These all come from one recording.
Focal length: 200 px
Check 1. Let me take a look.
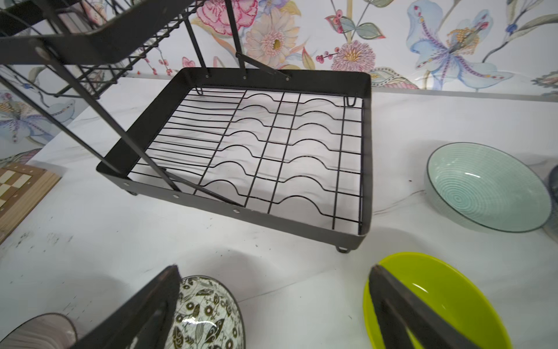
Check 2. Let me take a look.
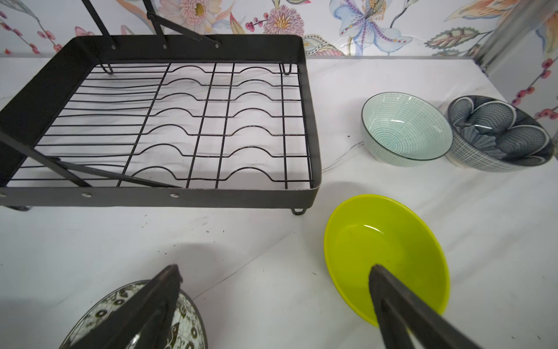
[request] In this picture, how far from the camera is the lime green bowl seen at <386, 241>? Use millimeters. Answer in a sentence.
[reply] The estimated depth of the lime green bowl seen at <386, 241> from the camera is 225 mm.
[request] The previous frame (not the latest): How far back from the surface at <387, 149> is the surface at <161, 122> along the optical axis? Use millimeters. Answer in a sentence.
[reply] With the surface at <387, 149> set to zero depth, the surface at <161, 122> sits at 76 mm.
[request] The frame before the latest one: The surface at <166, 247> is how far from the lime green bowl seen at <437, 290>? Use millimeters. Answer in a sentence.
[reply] The distance of the lime green bowl seen at <437, 290> from the surface at <166, 247> is about 347 mm.
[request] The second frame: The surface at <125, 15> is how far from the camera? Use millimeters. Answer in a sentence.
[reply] The photo places the surface at <125, 15> at a depth of 413 mm.
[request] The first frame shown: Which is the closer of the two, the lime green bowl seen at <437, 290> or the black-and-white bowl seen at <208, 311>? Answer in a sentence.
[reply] Checking the lime green bowl seen at <437, 290> against the black-and-white bowl seen at <208, 311>, the one with less depth is the lime green bowl.
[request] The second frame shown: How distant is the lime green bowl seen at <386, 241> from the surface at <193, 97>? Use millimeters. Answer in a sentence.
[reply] The actual distance between the surface at <193, 97> and the lime green bowl seen at <386, 241> is close to 342 mm.
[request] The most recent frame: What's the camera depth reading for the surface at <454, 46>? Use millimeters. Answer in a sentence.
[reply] Relative to the camera, the surface at <454, 46> sits at a depth of 451 mm.
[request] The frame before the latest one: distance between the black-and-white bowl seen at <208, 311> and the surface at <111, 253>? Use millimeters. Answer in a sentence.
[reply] The straight-line distance between the black-and-white bowl seen at <208, 311> and the surface at <111, 253> is 188 mm.
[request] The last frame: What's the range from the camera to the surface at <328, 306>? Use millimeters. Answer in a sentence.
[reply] In camera coordinates, the surface at <328, 306> has a depth of 207 mm.
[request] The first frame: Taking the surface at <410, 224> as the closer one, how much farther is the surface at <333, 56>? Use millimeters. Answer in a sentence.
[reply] Subtracting the depth of the surface at <410, 224> from that of the surface at <333, 56> gives 179 mm.
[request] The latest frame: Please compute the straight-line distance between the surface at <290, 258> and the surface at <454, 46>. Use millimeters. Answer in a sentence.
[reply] The straight-line distance between the surface at <290, 258> and the surface at <454, 46> is 585 mm.
